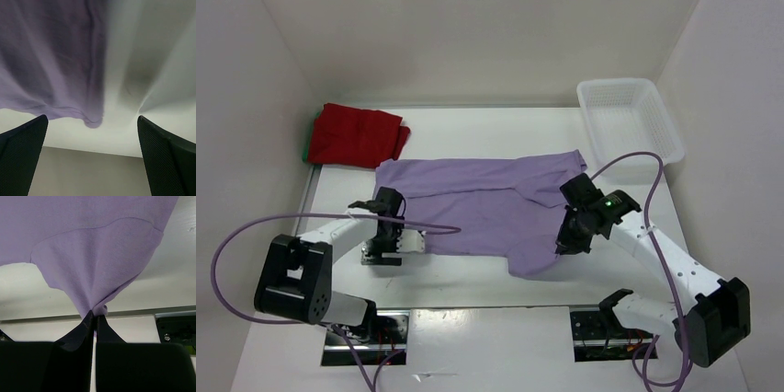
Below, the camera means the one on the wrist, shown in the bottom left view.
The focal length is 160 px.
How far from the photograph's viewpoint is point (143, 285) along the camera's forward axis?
0.240m

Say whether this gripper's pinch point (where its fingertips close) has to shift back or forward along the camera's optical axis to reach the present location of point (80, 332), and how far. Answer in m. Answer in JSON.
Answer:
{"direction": "back", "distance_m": 0.056}

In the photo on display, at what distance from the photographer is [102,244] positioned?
18.9cm

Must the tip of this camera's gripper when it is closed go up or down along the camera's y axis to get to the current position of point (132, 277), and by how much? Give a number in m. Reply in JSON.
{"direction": "up", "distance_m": 0.039}

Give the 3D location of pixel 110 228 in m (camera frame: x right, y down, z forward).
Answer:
(0.014, -0.074, 0.179)

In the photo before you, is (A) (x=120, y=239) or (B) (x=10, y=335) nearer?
(A) (x=120, y=239)

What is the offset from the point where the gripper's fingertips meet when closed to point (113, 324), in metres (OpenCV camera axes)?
(0.031, 0.040, 0.158)

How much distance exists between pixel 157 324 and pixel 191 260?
0.123m

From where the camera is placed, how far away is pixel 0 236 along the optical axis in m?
0.243

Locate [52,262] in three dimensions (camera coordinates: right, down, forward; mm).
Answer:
(-65, -46, 232)

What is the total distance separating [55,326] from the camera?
0.366m

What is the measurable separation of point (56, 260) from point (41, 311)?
167 millimetres

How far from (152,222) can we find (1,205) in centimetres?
19.4

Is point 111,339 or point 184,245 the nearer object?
point 111,339

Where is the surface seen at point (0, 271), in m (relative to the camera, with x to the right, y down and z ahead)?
(-0.183, -0.042, 0.303)

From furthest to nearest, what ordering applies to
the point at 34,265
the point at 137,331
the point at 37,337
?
the point at 37,337, the point at 137,331, the point at 34,265

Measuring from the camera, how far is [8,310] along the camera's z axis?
387 millimetres

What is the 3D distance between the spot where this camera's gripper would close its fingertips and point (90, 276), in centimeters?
6.4

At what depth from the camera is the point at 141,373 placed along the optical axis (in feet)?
0.098

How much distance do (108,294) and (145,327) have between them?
5.90 inches

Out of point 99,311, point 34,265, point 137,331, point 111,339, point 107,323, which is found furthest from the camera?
point 137,331

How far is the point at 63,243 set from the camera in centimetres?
21.2

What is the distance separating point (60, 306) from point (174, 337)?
223mm

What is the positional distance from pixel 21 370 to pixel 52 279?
0.234 m

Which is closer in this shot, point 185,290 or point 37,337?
point 185,290

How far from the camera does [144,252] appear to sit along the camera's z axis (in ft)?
0.613

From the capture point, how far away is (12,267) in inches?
11.31
